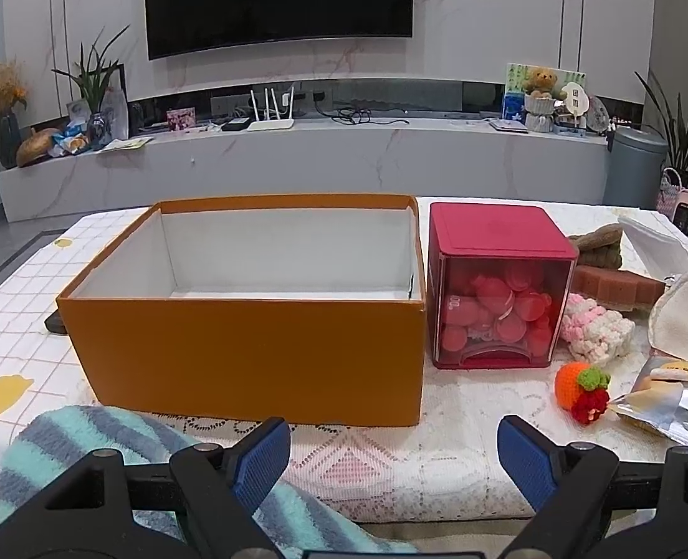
(1) Where along the depth axis is the table at x=442, y=458, counting from the camera? [m] Tell me briefly.
Solution: About 0.33 m.
(2) Tell me the distance from the viewpoint to pixel x=27, y=132. [m] Answer in a sentence.
Solution: The depth is 2.12 m.
(3) Give me the depth of the open orange box at x=242, y=359. [m] Answer in a sentence.
Solution: Its depth is about 0.33 m.
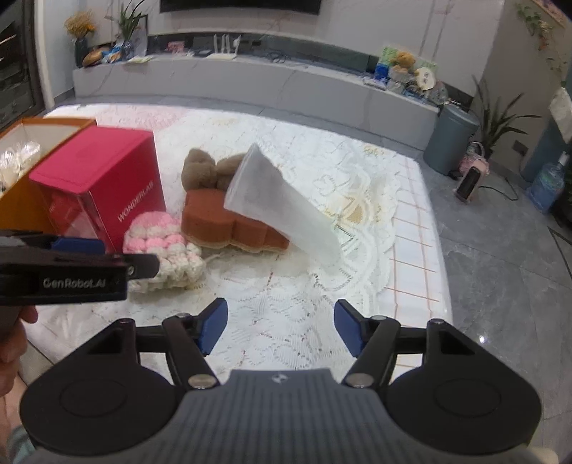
(4) Where along the depth axis is the brown plush headband at x=204, y=168, counting from the camera? [m] Tell me briefly.
Solution: About 0.30 m.
(5) Tell me the distance from the viewpoint to the white pouch at x=282, y=203. [m] Answer in a sentence.
Solution: The depth is 0.27 m.
(6) Give me the depth of pixel x=137, y=239. [m] Answer in a sentence.
Solution: Its depth is about 0.24 m.
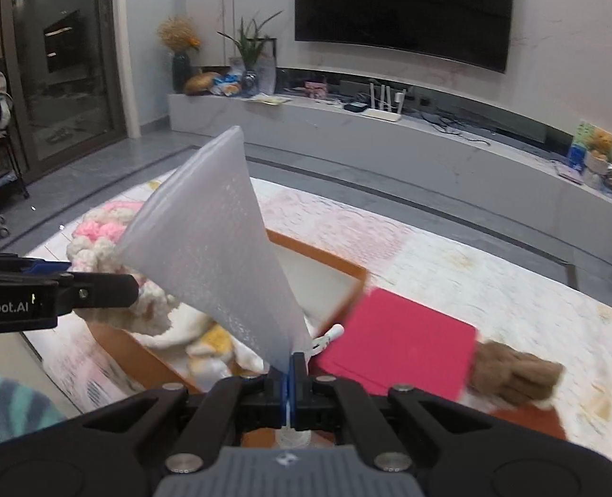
(7) Where along the depth axis is the red-lidded box at x=399, y=340, counting from the camera? [m] Tell me briefly.
Solution: About 0.30 m.
(8) Tell me the distance from the viewpoint to the orange box at x=319, y=260. [m] Answer in a sentence.
Solution: The depth is 0.41 m.
(9) Give me the depth of pixel x=465, y=2. [m] Answer in a sentence.
Solution: Its depth is about 1.28 m.
